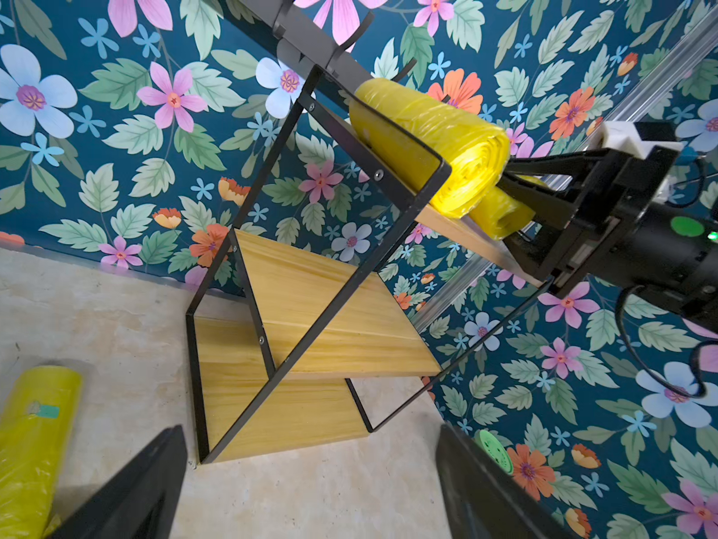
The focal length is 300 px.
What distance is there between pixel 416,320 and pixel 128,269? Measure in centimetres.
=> 70.3
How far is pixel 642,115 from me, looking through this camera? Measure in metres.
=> 0.684
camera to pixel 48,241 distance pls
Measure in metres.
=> 0.371
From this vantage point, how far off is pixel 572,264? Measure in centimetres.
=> 22.8
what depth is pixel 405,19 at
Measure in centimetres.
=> 41.3
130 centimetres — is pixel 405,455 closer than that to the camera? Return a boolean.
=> true
